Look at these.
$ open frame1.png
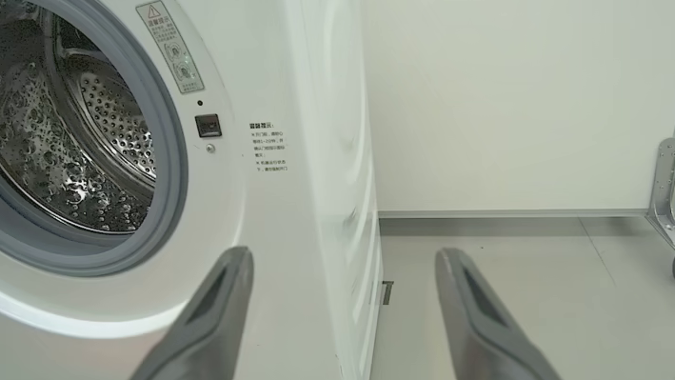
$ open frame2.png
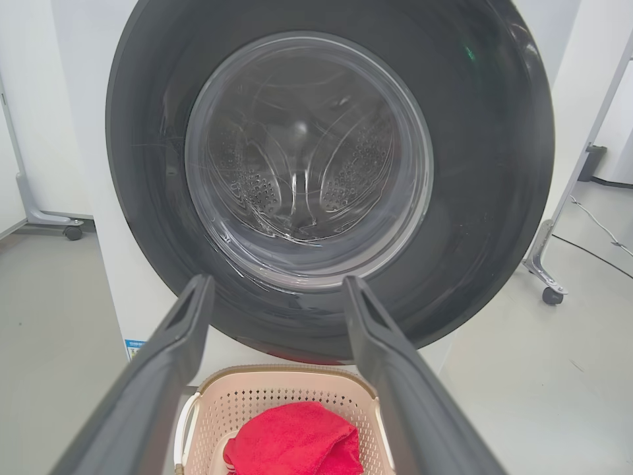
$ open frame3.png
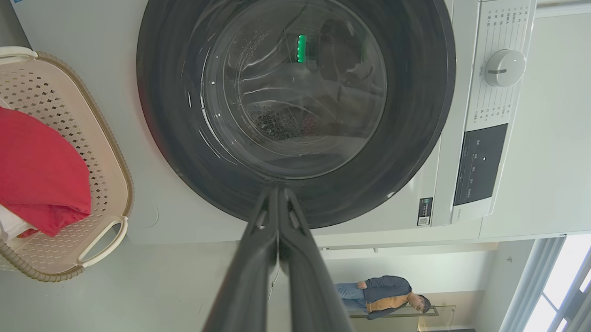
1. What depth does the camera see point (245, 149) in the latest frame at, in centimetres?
47.0
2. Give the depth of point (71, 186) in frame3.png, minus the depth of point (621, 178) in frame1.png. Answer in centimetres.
-58.4
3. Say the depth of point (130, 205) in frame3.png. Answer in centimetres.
43.8
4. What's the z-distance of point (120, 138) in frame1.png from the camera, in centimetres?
83.3
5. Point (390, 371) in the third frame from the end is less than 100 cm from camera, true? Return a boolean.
True
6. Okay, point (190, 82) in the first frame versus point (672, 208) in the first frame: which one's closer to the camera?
point (190, 82) in the first frame
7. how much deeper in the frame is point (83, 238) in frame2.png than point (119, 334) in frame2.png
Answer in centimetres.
37.4
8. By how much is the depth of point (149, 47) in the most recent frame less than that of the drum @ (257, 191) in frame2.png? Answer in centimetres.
10.1
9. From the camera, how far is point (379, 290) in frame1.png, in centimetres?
86.4
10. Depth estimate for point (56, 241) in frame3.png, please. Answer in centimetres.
36.1
